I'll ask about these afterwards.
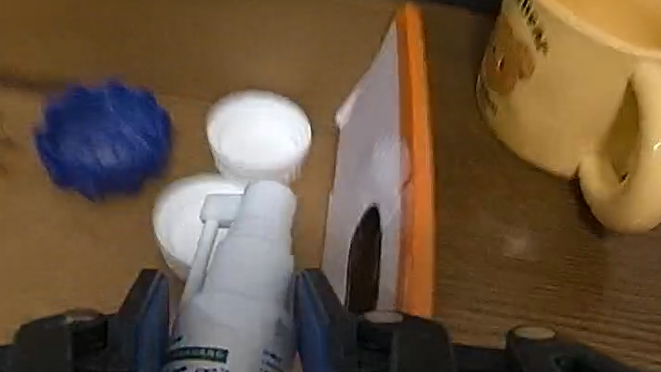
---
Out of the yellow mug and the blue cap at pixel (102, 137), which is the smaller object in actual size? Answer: blue cap
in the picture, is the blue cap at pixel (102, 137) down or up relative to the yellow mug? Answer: down
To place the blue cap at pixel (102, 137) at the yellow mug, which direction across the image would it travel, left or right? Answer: right
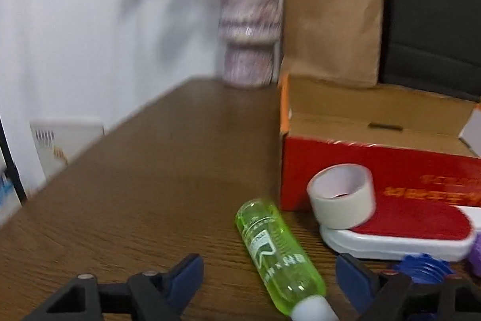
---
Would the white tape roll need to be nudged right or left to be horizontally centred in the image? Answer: left
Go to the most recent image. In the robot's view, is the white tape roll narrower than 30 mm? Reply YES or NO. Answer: NO
